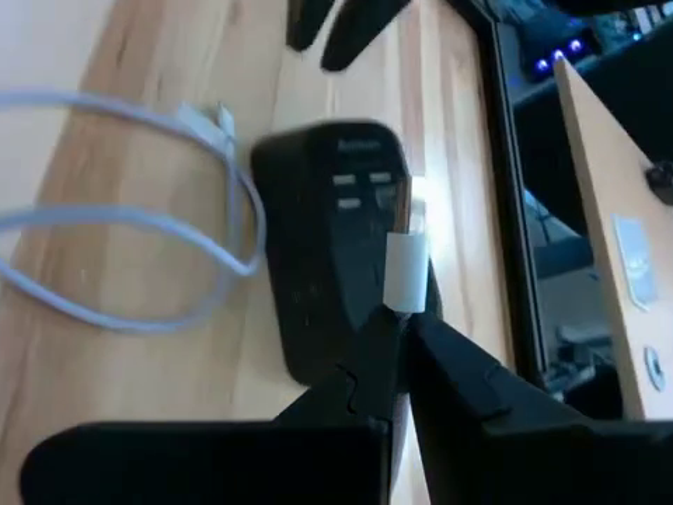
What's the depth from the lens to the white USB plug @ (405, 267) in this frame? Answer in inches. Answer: 3.8
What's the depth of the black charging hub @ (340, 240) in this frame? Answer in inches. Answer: 8.1
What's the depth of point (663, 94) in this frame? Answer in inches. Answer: 63.7
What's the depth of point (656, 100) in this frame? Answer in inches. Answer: 64.7
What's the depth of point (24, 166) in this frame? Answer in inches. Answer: 7.1
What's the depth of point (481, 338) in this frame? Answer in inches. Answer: 13.5
